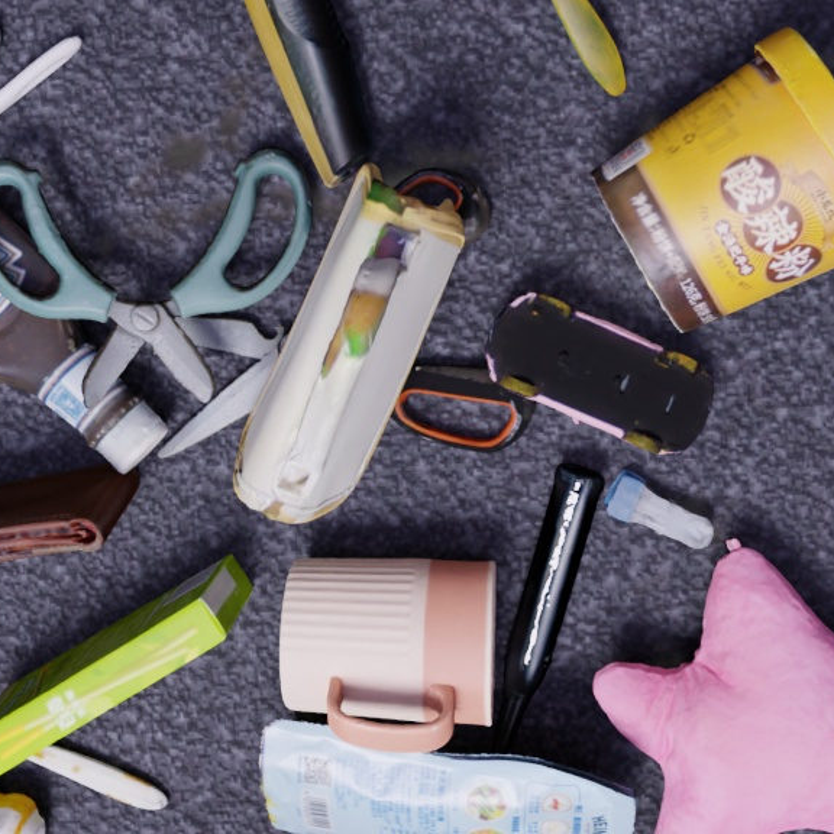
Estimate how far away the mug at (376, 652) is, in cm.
67.7
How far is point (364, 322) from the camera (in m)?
0.581
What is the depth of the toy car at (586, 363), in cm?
68.7
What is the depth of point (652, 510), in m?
0.688
